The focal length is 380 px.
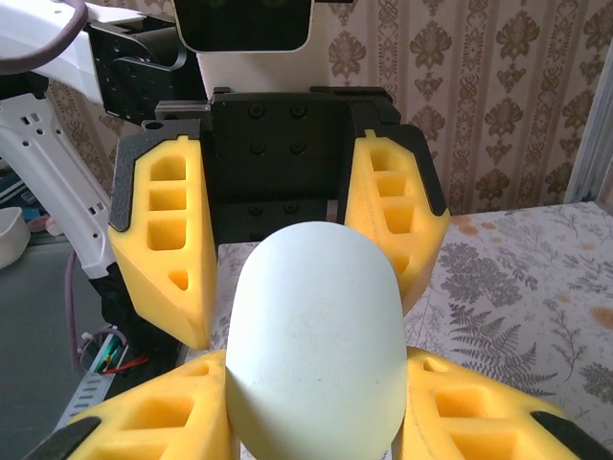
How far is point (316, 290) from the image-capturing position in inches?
3.39

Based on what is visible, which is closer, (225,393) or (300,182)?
(225,393)

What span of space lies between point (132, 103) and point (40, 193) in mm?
208

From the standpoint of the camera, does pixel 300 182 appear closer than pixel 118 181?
No

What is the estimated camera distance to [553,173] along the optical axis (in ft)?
2.44

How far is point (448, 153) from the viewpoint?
718mm

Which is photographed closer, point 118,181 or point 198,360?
point 198,360

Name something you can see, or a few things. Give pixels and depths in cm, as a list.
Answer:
- charging case (316, 335): 8.0 cm

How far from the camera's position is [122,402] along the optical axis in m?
0.07

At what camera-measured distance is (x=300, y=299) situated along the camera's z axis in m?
0.09

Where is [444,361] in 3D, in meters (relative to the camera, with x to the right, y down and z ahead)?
(0.030, 0.029, 0.081)

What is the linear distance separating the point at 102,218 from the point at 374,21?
0.50 m

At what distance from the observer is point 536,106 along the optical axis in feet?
2.20

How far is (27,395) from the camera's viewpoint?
47.0 cm

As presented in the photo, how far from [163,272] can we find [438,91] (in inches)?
26.30

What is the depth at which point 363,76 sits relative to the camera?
642 mm

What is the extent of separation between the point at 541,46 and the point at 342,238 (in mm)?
716

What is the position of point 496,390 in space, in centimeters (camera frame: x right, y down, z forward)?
(3.5, 3.0, 6.9)
